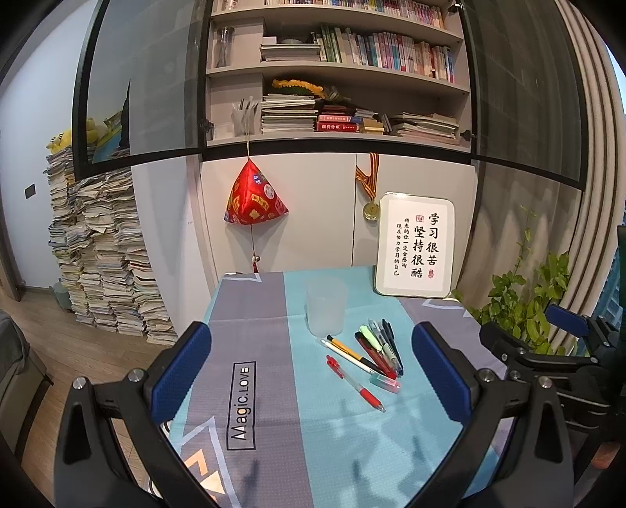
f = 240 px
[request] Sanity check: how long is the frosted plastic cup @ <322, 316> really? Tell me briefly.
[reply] My estimate is 11.1cm.
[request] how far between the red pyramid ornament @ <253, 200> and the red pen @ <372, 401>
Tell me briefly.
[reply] That's roughly 55.6cm.
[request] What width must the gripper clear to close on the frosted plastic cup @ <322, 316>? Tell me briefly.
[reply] That'd be about 6.9cm.
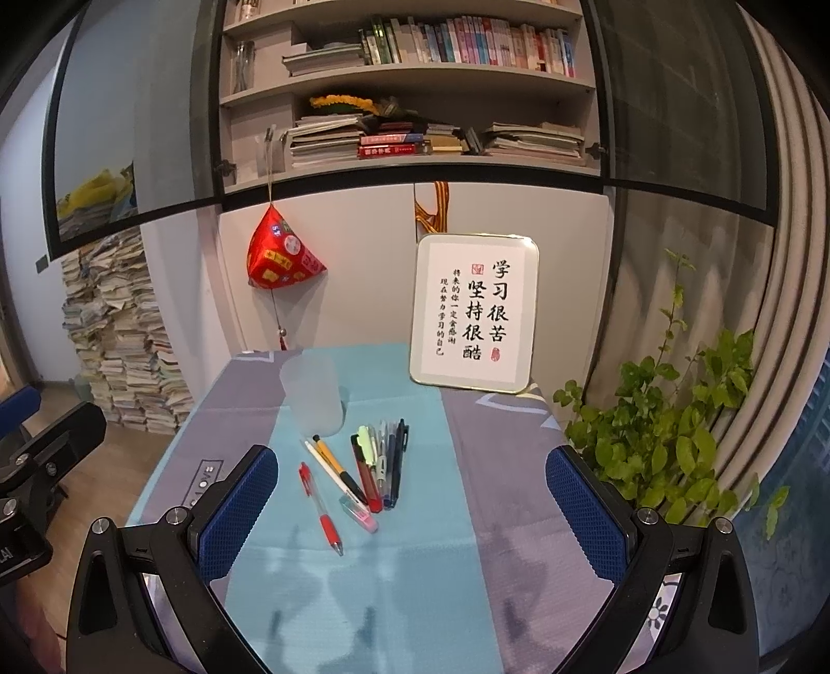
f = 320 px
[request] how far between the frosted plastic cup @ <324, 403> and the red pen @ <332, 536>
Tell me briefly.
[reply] That's roughly 17.4cm.
